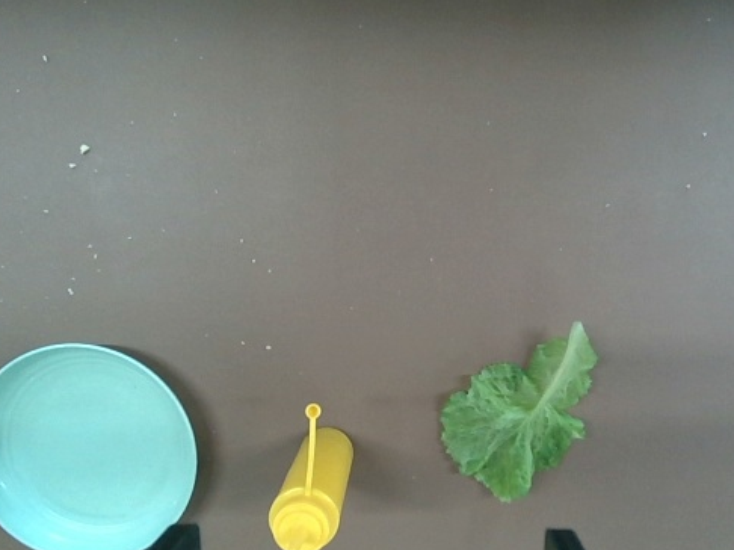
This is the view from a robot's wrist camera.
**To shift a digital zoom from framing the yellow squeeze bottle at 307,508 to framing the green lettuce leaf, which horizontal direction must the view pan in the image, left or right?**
Right.

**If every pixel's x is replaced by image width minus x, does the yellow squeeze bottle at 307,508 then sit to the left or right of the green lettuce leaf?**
Right.

